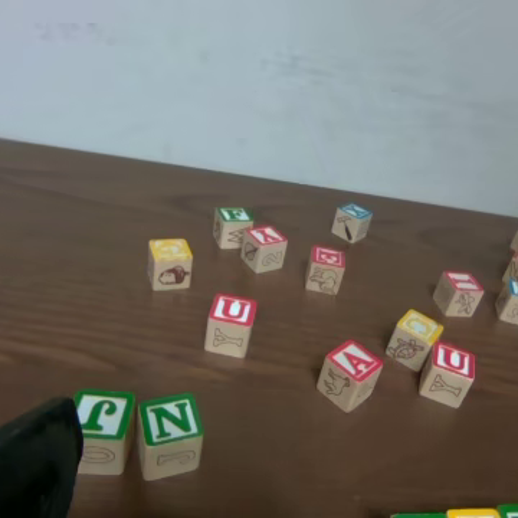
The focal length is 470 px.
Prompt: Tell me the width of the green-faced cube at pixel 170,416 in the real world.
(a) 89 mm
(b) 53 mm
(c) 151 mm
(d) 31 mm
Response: (d) 31 mm

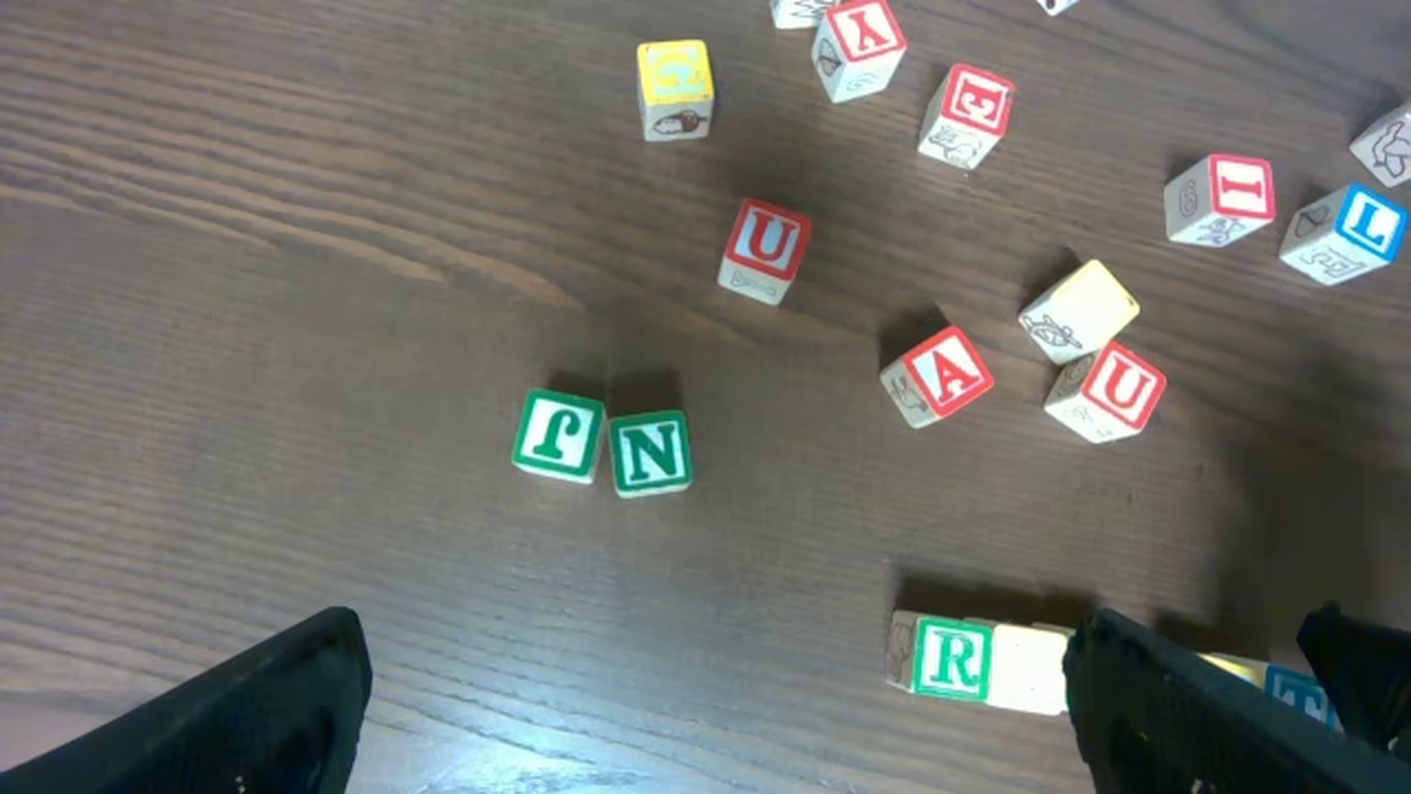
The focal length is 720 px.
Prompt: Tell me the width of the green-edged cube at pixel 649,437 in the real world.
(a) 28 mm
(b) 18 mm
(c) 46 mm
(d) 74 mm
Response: (a) 28 mm

